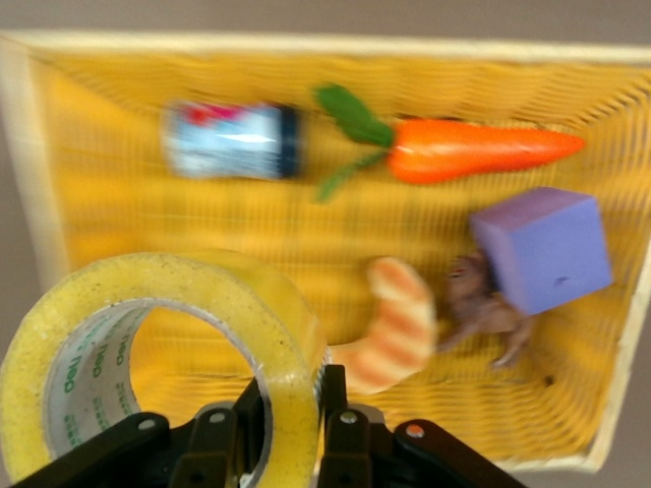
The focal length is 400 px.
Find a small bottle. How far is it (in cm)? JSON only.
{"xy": [214, 141], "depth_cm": 23.2}
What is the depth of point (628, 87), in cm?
24.0
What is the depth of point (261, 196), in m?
0.292
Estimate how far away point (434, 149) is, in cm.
25.4
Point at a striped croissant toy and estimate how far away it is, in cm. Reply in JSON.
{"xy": [394, 351], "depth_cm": 29.4}
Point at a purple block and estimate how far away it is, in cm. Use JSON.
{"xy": [541, 238], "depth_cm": 24.6}
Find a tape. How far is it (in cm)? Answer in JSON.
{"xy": [66, 390], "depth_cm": 15.2}
